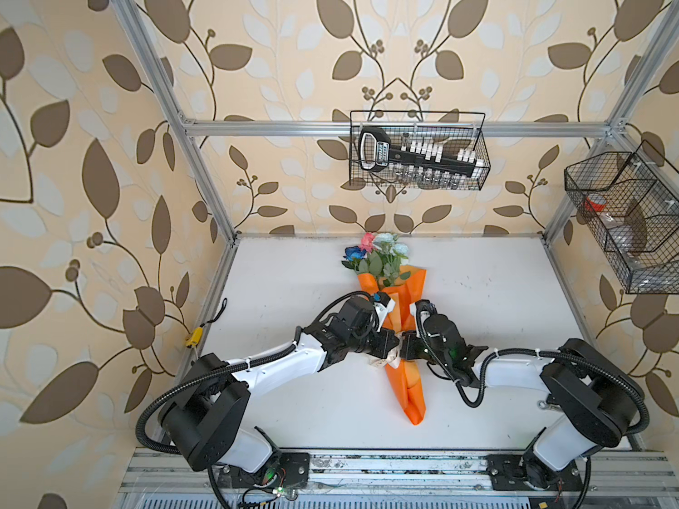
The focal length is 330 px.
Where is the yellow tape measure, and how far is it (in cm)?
(195, 337), 99.1 cm
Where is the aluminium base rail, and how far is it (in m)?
(342, 486), 0.741 m
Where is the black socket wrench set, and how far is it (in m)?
(419, 159), 0.857 m
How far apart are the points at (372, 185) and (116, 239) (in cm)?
72.5
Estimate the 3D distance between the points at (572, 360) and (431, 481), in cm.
43.3
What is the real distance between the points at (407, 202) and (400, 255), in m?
0.188
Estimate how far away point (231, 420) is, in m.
0.440
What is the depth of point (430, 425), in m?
0.824
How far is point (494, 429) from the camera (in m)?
0.830
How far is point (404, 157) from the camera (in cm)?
86.4
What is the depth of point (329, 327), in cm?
68.7
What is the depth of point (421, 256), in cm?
119.2
